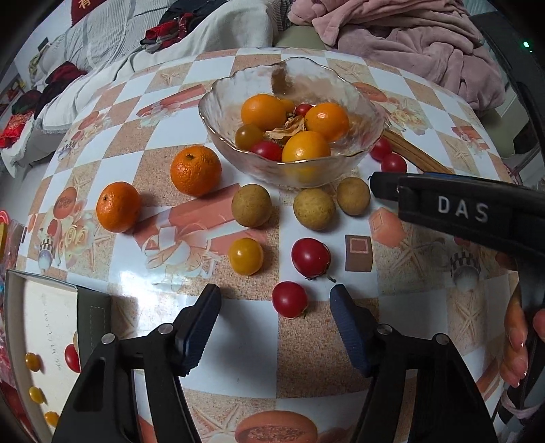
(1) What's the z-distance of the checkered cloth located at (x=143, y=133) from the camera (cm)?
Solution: Its depth is about 17.8 centimetres.
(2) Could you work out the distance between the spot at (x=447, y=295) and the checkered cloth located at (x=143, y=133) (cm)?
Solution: It's about 32.7 centimetres.
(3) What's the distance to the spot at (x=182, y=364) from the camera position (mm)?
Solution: The depth is 61 millimetres.
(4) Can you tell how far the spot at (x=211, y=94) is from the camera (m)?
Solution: The camera is 0.124 metres from the spot at (x=211, y=94).
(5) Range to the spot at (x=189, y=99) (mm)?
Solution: 196 millimetres or so.
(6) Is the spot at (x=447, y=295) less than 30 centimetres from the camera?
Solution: yes
